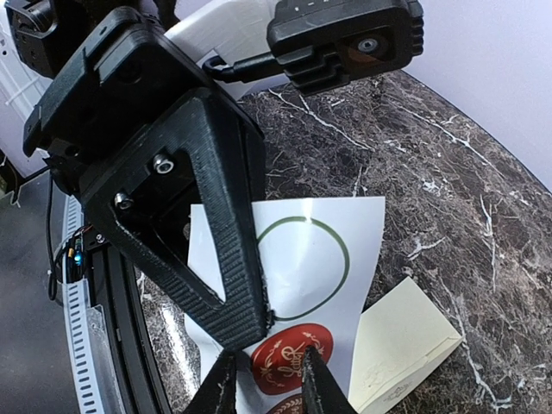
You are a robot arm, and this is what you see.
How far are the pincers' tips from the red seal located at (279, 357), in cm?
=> 1.0 cm
